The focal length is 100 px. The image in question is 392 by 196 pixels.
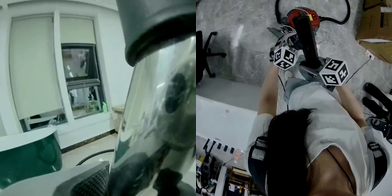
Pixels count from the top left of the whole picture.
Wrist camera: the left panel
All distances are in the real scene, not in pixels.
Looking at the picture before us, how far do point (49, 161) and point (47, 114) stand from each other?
3.258ft

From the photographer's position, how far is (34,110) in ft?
5.080

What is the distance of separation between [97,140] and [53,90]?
1151mm

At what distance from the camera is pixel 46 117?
183.1 centimetres

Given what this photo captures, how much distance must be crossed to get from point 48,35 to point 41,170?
2037 mm

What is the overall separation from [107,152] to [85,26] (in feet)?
7.828

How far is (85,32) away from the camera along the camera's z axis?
1.933 m

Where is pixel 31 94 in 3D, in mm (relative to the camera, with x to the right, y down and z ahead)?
(-1073, -71, 1542)

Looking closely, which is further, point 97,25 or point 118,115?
point 97,25

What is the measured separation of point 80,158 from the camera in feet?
4.147

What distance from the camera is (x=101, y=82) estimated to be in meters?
2.091

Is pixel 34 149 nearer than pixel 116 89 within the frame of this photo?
Yes

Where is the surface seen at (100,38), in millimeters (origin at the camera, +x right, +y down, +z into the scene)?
(2, -1175, 1861)

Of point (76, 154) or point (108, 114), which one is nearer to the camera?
point (76, 154)

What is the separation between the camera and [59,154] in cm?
115.9

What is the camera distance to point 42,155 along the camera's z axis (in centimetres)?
95.4

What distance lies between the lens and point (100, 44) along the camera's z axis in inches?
74.60
